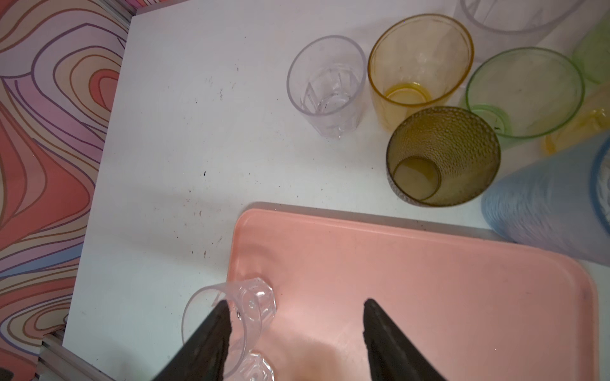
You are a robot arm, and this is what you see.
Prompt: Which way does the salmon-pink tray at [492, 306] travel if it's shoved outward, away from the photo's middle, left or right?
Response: right

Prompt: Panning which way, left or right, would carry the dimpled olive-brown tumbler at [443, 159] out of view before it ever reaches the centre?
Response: left

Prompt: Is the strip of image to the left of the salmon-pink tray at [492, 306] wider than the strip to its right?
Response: yes

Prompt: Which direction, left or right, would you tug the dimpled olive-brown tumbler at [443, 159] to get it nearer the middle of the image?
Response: left

